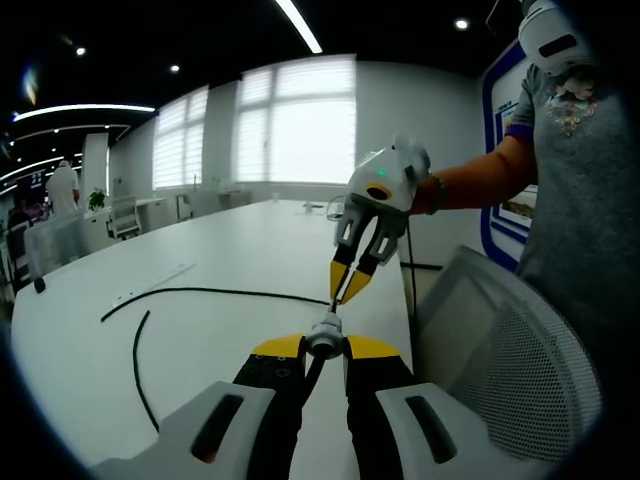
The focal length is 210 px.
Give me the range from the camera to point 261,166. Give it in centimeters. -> Approximately 278.9 cm.
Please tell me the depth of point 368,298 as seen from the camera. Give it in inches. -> Approximately 17.3 in.
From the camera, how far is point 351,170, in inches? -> Approximately 96.6 in.
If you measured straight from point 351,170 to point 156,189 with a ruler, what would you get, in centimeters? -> Approximately 445.5 cm.
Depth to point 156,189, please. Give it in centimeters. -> Approximately 371.1 cm.
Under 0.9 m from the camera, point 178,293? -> Yes.
